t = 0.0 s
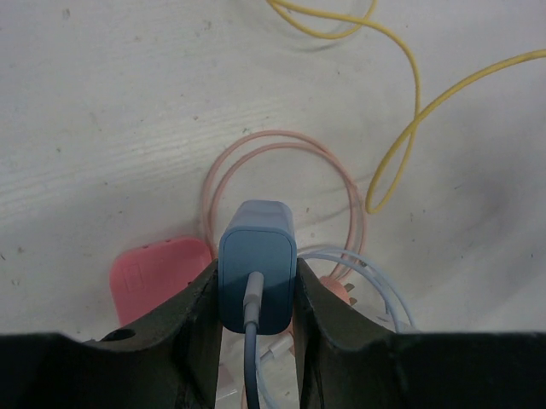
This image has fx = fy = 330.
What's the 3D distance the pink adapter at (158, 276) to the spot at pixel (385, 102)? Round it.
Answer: Roughly 8 in in a straight line.
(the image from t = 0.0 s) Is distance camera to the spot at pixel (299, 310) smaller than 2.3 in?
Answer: no
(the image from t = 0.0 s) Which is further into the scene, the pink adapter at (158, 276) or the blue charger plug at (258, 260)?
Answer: Probably the pink adapter.
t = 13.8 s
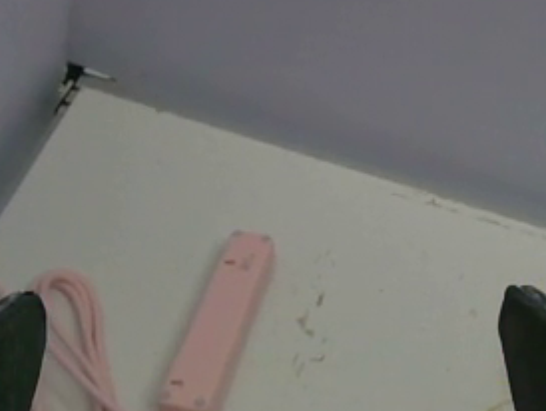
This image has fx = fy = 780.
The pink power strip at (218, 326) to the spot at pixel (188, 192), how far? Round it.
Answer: Just about 7 in.
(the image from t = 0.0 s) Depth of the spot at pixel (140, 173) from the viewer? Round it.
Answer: It's about 8 in away.
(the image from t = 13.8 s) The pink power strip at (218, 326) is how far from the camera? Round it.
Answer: Maybe 26 in.
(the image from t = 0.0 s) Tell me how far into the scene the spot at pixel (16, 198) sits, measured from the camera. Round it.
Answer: It's about 7 in away.
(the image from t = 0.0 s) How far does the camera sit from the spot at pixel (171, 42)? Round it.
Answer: 8 in, roughly.
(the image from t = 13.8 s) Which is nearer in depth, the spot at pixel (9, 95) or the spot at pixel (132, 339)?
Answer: That would be the spot at pixel (132, 339).
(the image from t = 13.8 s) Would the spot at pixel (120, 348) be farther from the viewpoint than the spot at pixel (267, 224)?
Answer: no
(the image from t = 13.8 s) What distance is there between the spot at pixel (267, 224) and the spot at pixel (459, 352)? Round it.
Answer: About 9 in, straight-line.
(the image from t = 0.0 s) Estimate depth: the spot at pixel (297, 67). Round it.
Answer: The spot at pixel (297, 67) sits about 9 in away.
